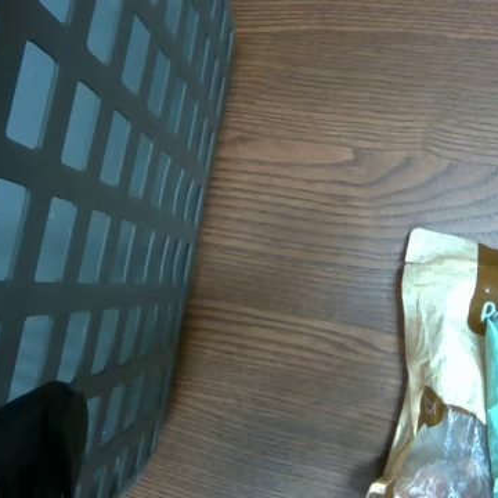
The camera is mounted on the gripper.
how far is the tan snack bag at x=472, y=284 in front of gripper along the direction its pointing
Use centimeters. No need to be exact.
Around 17 centimeters

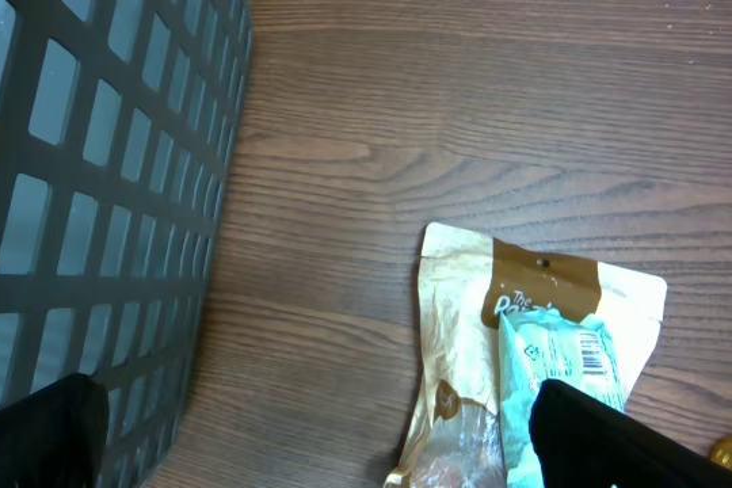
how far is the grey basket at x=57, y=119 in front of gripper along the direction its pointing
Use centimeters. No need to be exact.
Around 5 centimeters

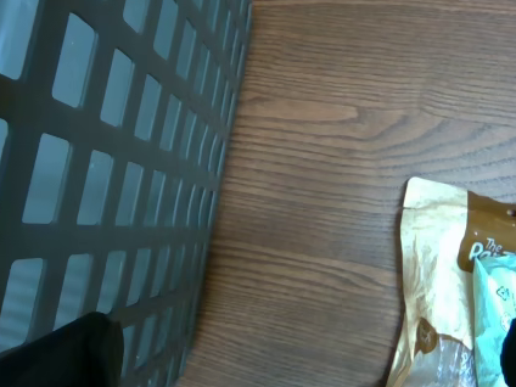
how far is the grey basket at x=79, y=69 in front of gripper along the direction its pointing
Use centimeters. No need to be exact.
Around 5 centimeters

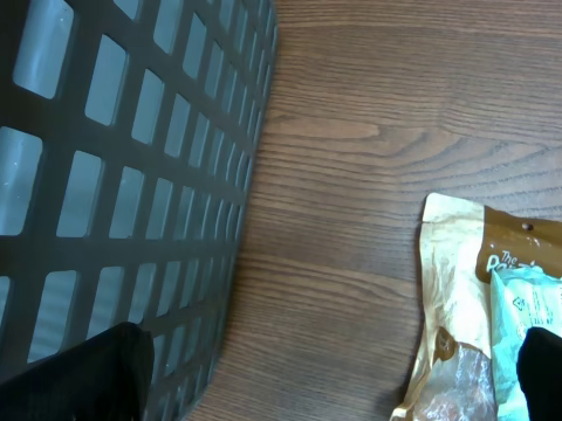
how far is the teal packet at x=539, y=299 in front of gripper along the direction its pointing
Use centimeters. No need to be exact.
Around 13 centimeters

